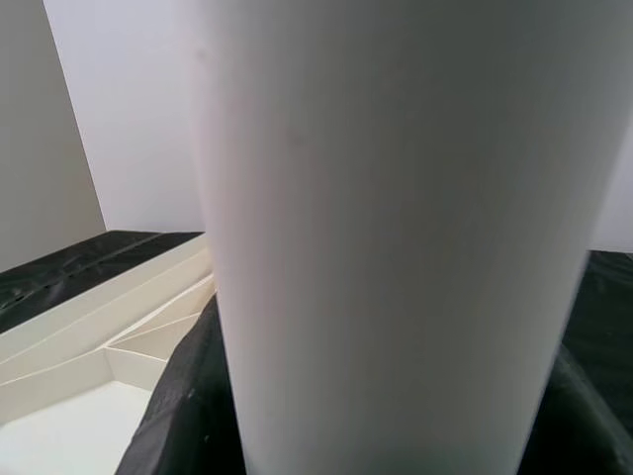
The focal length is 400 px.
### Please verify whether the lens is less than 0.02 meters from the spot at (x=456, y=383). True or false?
false

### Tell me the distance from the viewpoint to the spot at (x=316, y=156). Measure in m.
0.042 meters or so.

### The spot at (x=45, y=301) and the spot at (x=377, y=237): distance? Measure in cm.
Close to 61.8 centimeters.

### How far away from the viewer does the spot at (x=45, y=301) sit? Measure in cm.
Roughly 53.2 centimeters from the viewpoint.

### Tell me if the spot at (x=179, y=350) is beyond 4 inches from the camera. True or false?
false

